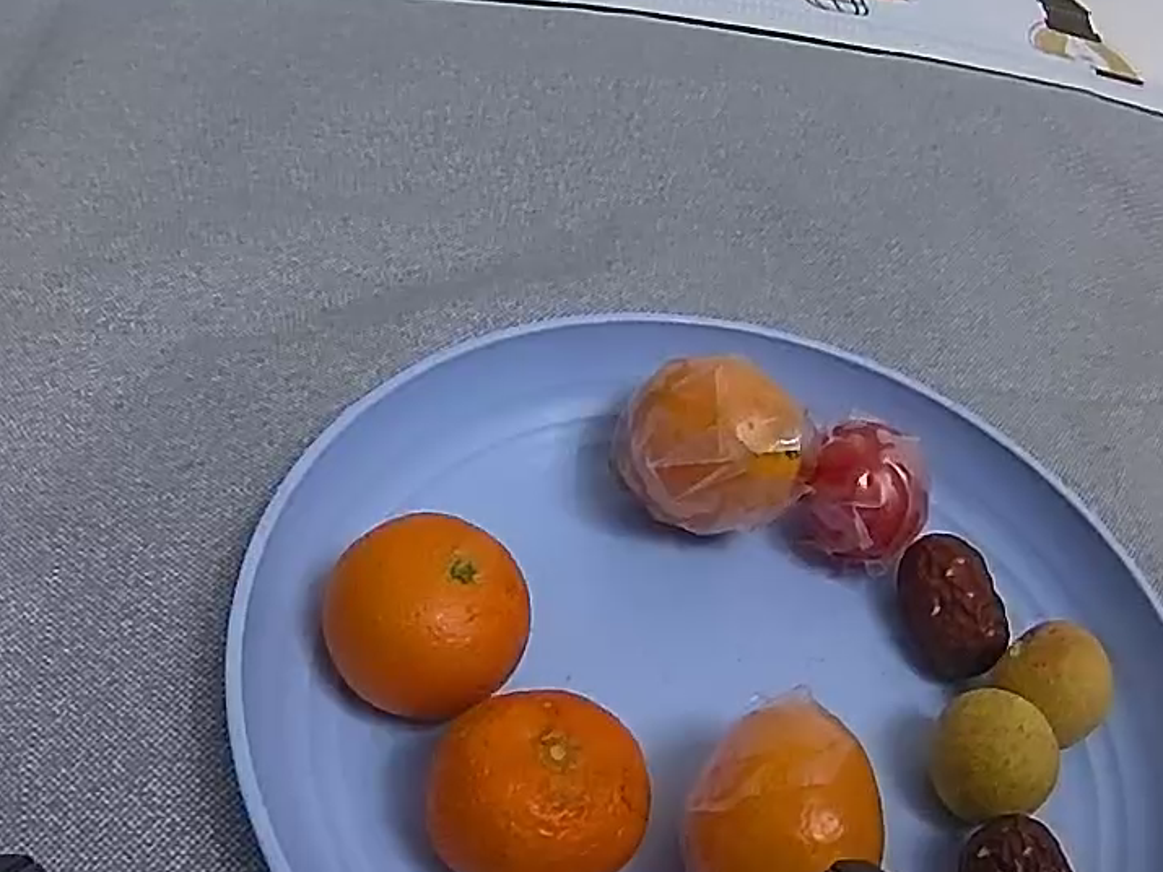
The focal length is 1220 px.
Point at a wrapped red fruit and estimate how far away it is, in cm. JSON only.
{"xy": [864, 493], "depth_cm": 25.6}
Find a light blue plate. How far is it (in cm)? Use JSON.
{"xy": [316, 501], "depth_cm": 23.6}
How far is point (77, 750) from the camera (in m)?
0.220
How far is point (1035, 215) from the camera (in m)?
0.387
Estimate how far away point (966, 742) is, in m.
0.219
